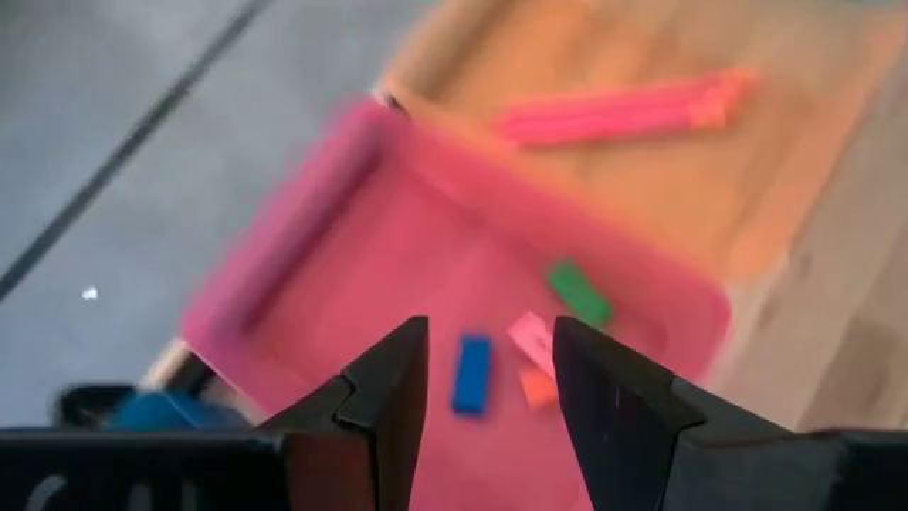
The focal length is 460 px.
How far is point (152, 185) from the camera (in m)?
1.420
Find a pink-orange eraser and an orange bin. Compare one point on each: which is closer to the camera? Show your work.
Pink-orange eraser: pixel (541, 389), depth ~ 27.6 cm
Orange bin: pixel (711, 192), depth ~ 30.5 cm
Comparison: 27.6 < 30.5
Closer: pink-orange eraser
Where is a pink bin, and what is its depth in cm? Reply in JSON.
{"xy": [405, 232], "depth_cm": 33.2}
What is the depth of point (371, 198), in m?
0.345
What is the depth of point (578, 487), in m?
0.266
